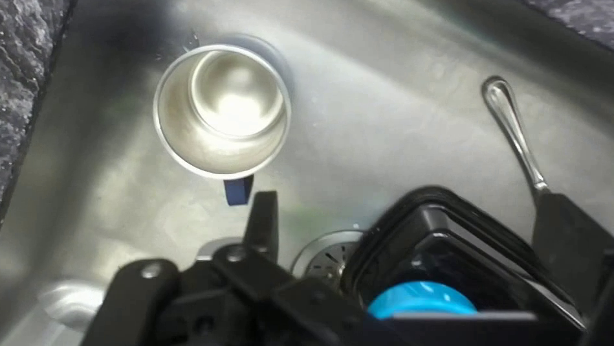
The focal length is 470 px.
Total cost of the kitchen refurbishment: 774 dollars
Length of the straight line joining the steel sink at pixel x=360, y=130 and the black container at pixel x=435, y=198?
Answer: 8.8 cm
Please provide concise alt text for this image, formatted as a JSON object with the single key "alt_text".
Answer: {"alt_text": "Overhead view of a metal sink holding a mug, a black container and a metal-handled item, with a dark gripper in the foreground."}
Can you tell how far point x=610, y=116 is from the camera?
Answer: 37.3 cm
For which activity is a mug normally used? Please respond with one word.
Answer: Drinking
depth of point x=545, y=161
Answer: 40.6 cm
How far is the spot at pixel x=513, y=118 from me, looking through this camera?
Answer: 39.3 cm
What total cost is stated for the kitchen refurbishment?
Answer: The stated total cost of the kitchen refurbishment is 774 dollars.
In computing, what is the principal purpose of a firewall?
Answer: Filtering network traffic
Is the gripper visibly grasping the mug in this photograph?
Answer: No, the gripper is not visibly grasping the mug.
